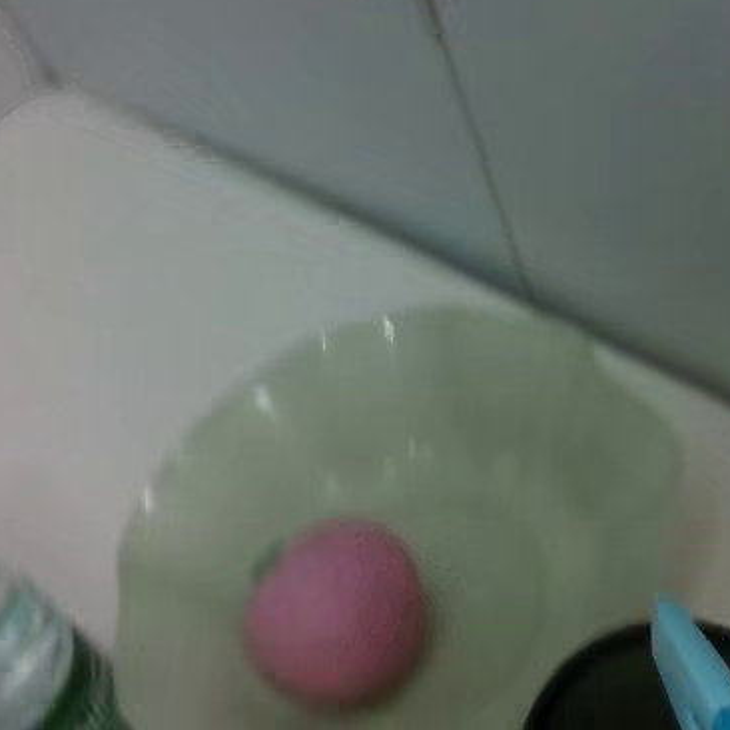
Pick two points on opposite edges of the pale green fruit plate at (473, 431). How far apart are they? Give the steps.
Actual size ≈ 20.2 cm
Edge pixels: (132, 522), (667, 522)
Size in the image = 667 - 132 = 535 px
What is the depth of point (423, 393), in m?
0.508
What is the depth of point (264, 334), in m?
0.595
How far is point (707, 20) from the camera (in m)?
0.369
